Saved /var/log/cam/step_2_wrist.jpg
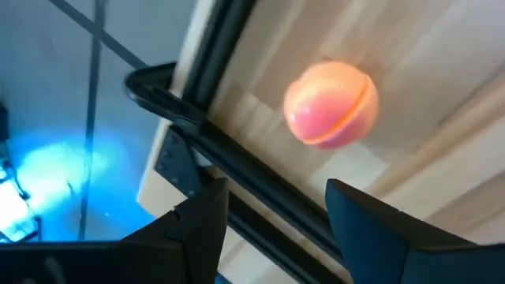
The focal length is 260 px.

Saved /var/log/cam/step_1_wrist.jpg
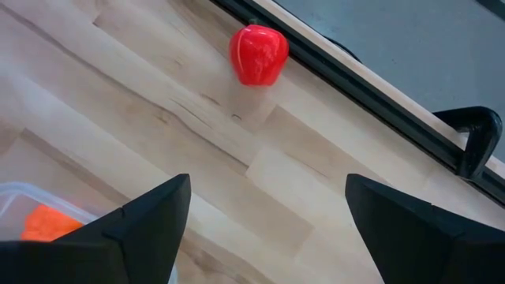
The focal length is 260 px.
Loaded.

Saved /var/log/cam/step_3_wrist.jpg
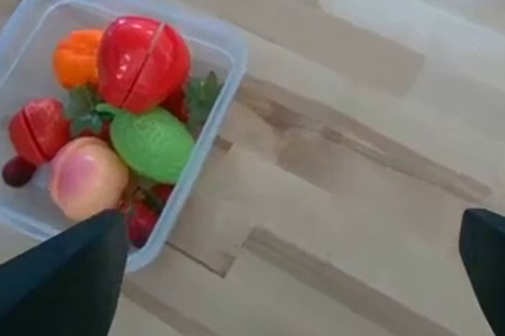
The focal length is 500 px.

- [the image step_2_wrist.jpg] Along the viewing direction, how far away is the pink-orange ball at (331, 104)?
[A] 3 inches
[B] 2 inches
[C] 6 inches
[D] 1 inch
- [C]
